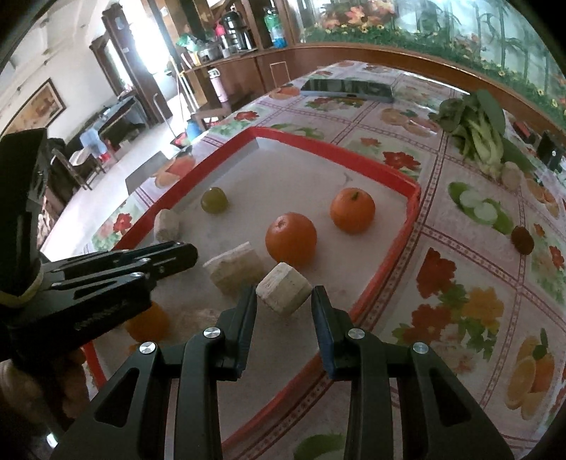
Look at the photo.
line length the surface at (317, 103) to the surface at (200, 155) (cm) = 19.9
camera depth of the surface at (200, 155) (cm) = 26.9
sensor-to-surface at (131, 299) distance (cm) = 7.7
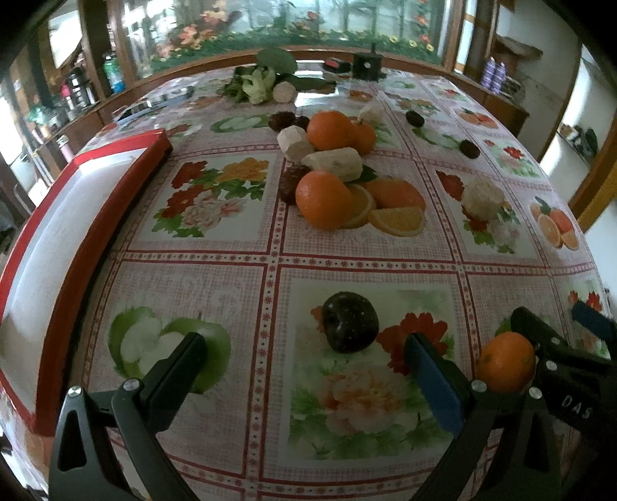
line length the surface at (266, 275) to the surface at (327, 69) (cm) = 49.9
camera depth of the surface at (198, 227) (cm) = 15.1
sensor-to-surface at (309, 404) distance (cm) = 9.6
